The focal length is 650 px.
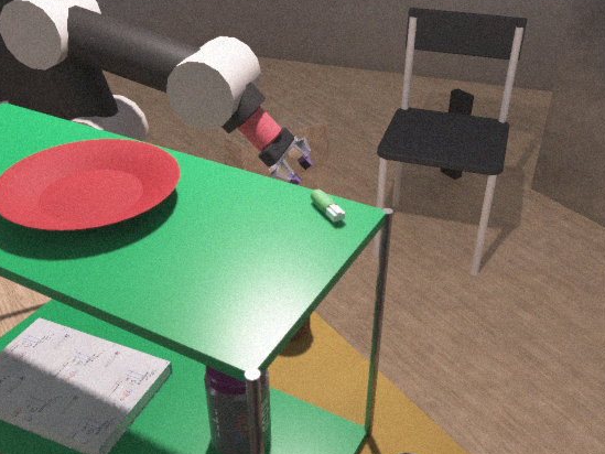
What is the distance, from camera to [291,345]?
923mm

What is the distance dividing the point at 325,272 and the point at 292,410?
338mm

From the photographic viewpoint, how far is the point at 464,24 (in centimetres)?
235.8

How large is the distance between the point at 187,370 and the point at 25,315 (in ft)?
0.944

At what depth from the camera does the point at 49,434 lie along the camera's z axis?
2.538 feet

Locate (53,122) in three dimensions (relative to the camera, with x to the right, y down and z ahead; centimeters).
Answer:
(-29.3, -12.3, 77.3)

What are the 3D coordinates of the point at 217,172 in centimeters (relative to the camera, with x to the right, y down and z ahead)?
(-8.8, -5.6, 67.5)

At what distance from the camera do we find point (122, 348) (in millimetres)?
872

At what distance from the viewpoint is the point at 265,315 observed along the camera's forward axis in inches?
19.36

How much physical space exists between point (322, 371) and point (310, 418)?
0.090 metres

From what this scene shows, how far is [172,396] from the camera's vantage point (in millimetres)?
831

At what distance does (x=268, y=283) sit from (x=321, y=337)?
43.2cm

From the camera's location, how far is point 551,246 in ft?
8.557

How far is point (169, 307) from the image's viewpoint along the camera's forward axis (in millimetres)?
499

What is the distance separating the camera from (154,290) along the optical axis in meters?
0.516

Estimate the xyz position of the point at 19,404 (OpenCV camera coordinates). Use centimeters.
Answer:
(-34.3, 21.6, 79.3)
